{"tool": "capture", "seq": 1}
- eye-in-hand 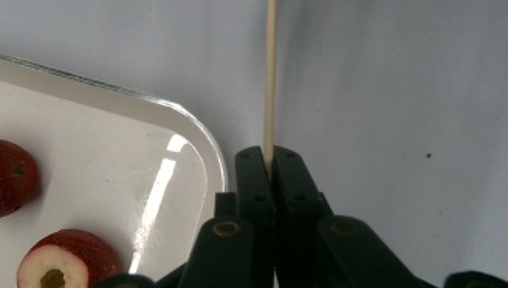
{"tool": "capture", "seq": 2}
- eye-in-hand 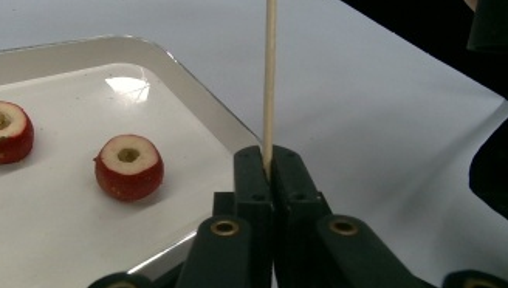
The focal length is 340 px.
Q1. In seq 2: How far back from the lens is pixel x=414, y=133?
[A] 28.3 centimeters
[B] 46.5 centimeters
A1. [A]

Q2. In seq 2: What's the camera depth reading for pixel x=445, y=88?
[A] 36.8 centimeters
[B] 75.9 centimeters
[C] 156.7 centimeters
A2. [A]

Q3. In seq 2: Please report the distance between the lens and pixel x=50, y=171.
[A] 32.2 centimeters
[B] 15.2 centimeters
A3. [B]

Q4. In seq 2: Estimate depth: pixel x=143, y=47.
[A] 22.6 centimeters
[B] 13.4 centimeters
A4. [A]

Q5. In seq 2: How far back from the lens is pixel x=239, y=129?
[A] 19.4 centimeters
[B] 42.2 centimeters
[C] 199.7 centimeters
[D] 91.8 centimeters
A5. [A]

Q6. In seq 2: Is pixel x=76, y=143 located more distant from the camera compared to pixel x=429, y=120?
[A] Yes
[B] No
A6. [B]

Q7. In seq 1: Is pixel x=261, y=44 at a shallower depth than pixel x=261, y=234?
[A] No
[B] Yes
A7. [A]

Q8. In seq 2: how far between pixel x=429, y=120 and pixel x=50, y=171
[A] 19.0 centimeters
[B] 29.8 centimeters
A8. [B]

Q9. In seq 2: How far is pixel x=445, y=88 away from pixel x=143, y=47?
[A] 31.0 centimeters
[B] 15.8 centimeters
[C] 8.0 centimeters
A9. [A]

